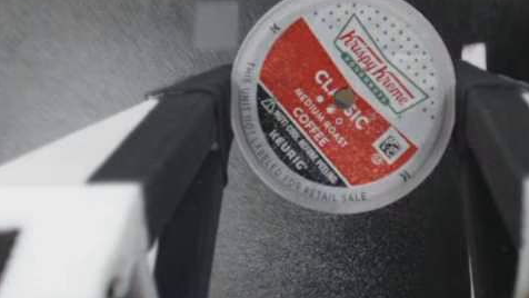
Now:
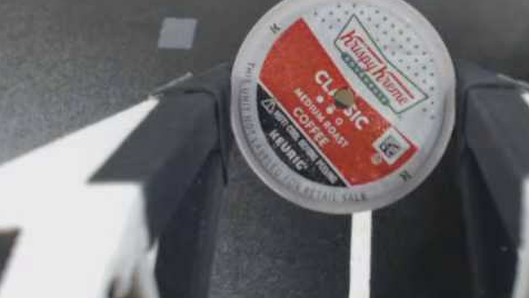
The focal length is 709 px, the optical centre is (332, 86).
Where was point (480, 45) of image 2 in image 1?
out of view
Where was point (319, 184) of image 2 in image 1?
moved
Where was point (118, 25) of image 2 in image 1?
[134, 18]
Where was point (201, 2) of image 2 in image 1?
out of view
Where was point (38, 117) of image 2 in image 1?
hidden
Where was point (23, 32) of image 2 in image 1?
[14, 40]
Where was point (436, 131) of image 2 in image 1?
moved
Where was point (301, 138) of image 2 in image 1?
moved
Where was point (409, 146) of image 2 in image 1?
moved
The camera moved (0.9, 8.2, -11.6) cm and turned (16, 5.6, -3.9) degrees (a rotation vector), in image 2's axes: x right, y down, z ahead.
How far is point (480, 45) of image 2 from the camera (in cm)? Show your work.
In image 1: out of view, so can't triangulate
Depth by eye ≈ 40.0 cm
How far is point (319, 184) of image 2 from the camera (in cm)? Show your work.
In image 1: it moved, so can't triangulate
Depth by eye ≈ 12.1 cm
